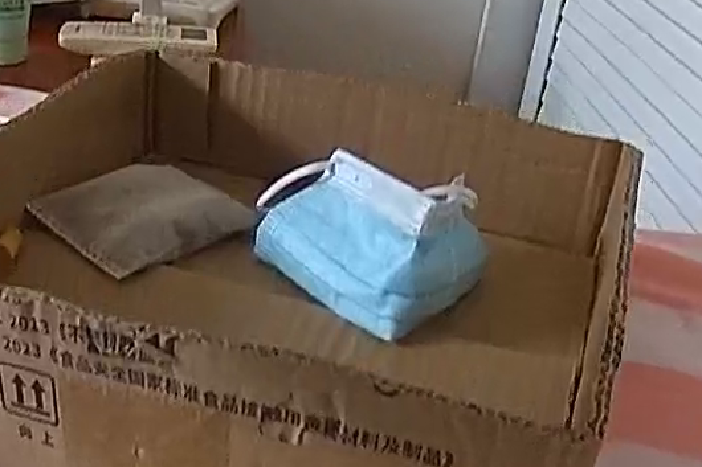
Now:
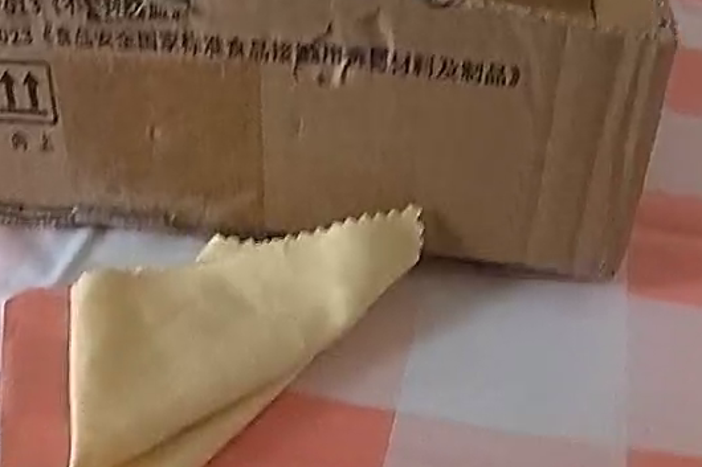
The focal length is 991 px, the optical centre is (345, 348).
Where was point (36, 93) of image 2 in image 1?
[41, 397]
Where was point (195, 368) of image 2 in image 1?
out of view
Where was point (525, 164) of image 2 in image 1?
out of view
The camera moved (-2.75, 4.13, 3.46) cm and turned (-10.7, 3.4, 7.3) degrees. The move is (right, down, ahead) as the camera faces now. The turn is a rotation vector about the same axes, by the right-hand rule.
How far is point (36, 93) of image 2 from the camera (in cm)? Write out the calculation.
Same point in image 1: (41, 397)
Lens distortion: too large to triangulate
Estimated depth ≈ 24.5 cm
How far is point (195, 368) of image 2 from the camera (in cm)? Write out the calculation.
Same point in image 1: out of view, so can't triangulate
Estimated depth ≈ 22.7 cm
